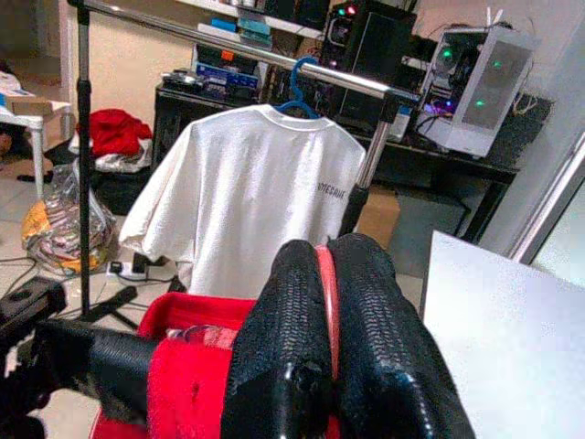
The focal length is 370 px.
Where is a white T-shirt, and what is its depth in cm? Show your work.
Pixel: (252, 178)
Edge pixels: (188, 287), (304, 119)
Apparent size = √((304 − 188)² + (287 − 119)²) = 204 px
Actual size ≈ 38.1 cm
Distance = focal length × actual size / apparent size = 370 × 38.1 / 204 = 69.1 cm
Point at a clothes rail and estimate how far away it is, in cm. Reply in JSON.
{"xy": [395, 96], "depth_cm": 54.6}
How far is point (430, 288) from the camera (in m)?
0.45
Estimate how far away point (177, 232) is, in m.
0.64
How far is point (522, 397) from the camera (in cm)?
31.4
